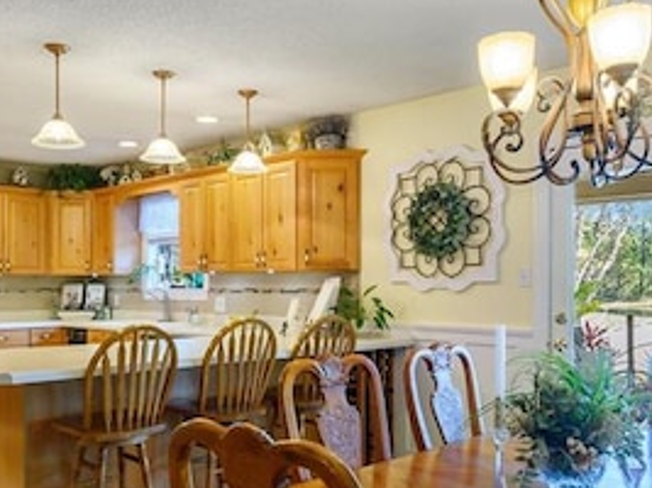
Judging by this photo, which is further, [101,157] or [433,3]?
[101,157]

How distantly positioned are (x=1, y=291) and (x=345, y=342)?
15.0 ft

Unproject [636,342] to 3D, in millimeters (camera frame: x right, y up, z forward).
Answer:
(1536, -501, 3725)

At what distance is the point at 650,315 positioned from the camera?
3.66 meters

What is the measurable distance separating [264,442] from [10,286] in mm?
6595

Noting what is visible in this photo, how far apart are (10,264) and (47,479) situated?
382 centimetres

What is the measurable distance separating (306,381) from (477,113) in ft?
6.09

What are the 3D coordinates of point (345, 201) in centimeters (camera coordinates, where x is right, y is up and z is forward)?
(12, 28, 490)

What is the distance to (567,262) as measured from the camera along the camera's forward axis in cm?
391

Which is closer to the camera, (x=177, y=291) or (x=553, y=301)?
(x=553, y=301)

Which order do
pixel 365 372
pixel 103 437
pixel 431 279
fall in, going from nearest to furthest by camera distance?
pixel 365 372 → pixel 103 437 → pixel 431 279

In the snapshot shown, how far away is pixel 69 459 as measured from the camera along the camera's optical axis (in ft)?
10.9

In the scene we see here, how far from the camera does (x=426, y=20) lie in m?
3.22

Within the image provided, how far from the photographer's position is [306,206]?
16.1 feet

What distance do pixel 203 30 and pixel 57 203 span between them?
13.7 ft

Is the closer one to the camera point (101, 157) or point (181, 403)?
point (181, 403)

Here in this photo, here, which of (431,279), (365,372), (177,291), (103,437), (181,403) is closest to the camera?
(365,372)

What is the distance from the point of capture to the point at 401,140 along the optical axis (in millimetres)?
4686

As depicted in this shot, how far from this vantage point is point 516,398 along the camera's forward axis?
5.84 feet

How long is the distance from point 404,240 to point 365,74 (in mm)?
1118

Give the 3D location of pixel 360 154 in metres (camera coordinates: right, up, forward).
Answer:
(0.21, 0.58, 4.89)

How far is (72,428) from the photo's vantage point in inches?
121

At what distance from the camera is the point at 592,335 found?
3.83 metres
